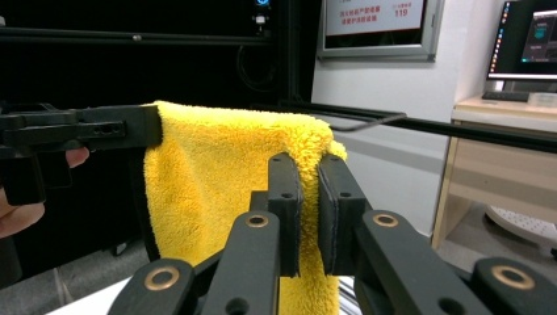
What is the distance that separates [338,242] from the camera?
75 millimetres

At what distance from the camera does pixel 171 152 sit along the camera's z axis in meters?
0.165

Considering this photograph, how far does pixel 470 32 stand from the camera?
45.03 inches

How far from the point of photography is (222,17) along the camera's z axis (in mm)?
1292

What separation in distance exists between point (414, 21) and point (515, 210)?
90.5 cm

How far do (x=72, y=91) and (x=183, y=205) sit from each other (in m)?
1.131

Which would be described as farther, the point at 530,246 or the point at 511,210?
the point at 530,246

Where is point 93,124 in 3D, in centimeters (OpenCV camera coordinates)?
(-9.9, -1.8, 15.2)

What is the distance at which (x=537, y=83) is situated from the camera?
1.360m

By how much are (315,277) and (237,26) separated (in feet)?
4.729

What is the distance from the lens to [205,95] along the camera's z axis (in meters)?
1.384

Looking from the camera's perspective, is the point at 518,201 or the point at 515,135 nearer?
the point at 515,135

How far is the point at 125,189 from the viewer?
1374 mm

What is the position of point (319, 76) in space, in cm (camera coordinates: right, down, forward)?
(24.3, -46.9, 166.0)

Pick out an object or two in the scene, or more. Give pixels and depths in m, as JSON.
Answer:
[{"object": "towel", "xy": [217, 177], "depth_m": 0.129}]

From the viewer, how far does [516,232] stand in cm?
144.9

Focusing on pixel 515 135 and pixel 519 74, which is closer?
pixel 515 135

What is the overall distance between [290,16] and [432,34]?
2.080 ft
